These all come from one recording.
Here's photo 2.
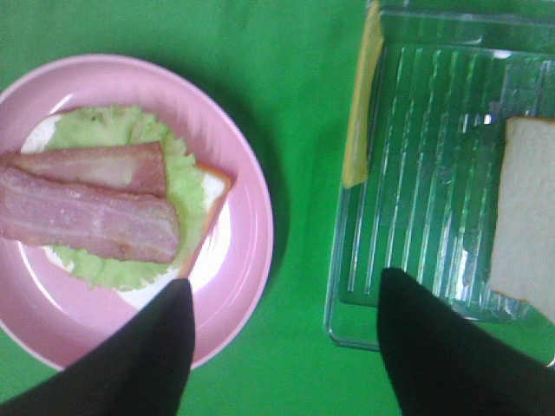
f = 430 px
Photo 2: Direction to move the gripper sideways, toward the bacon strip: left.
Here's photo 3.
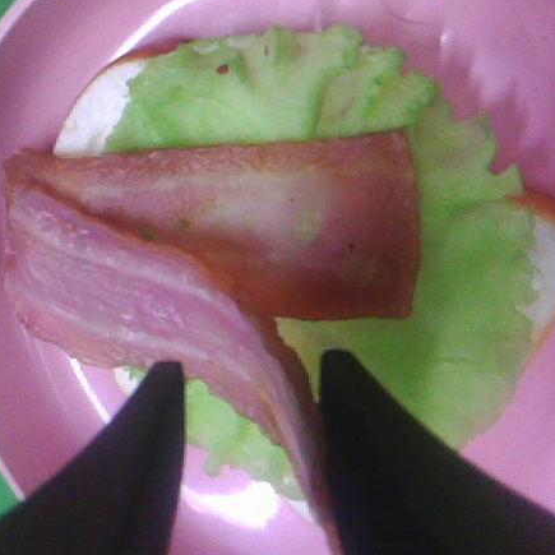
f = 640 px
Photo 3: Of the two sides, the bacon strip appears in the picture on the left.
